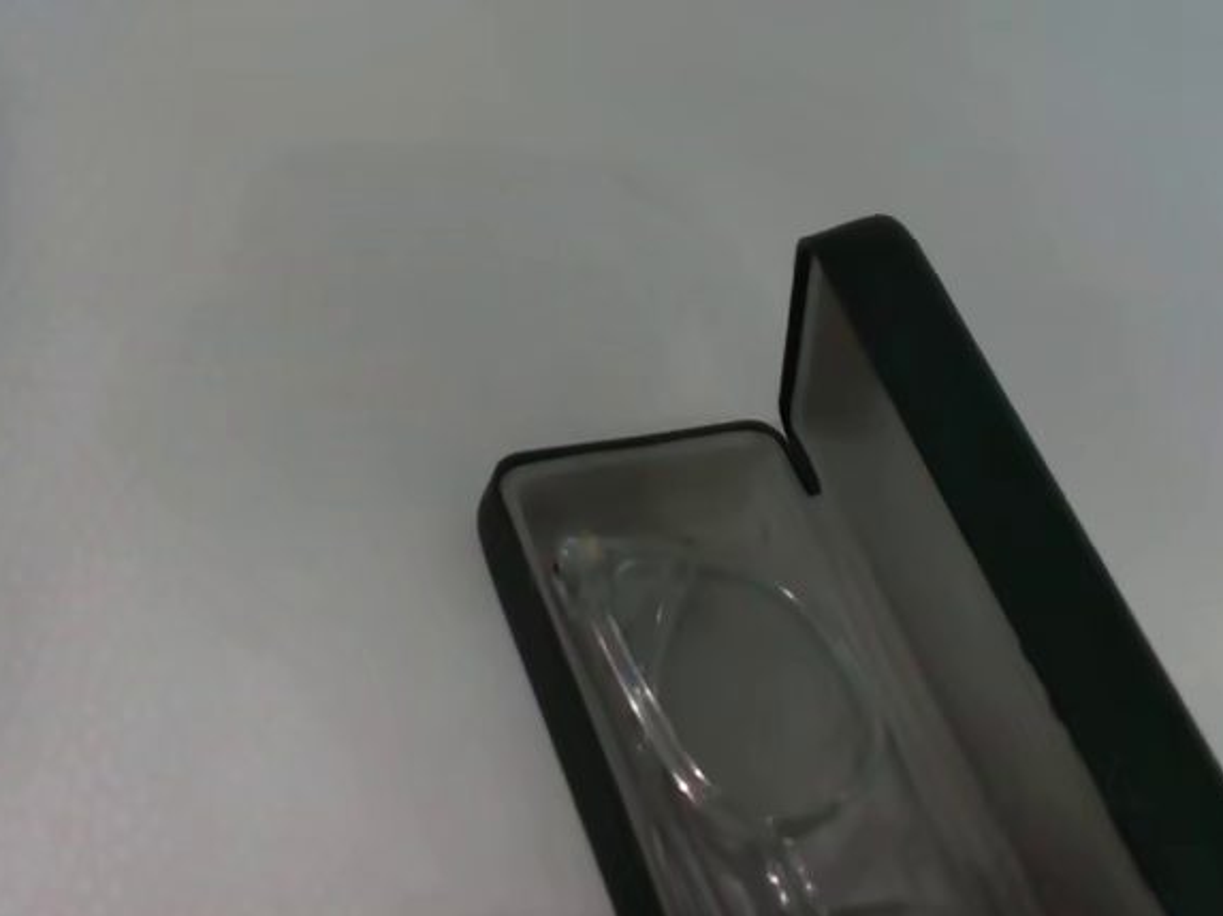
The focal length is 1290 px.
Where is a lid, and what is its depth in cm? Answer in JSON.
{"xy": [874, 314], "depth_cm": 18.7}
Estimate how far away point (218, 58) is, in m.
0.251
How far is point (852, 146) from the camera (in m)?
0.309
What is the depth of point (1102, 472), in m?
0.286
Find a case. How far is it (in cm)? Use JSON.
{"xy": [893, 774], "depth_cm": 21.3}
